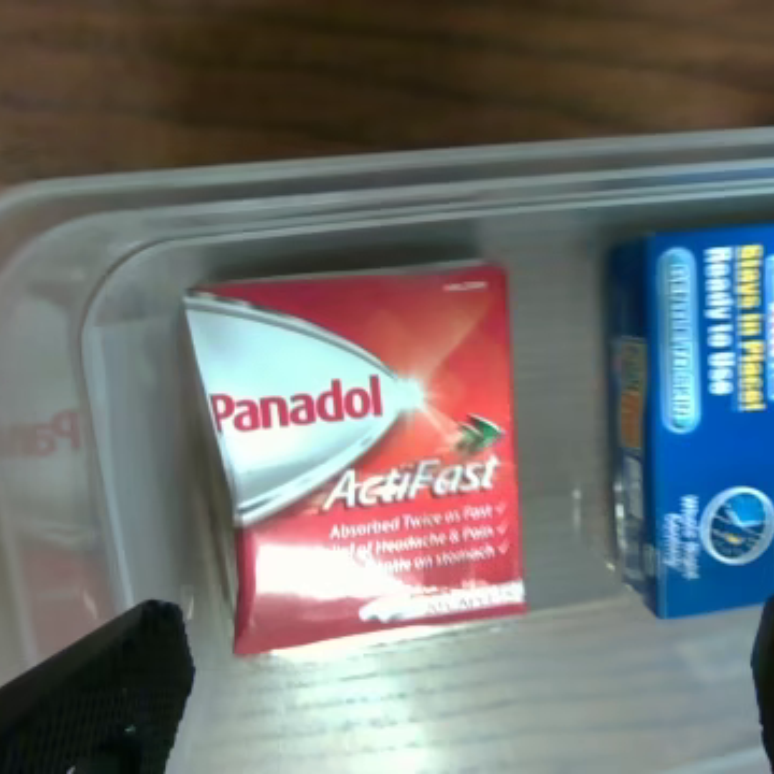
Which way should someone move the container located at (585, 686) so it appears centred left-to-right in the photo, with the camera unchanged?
left

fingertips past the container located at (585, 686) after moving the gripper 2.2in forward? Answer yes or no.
no

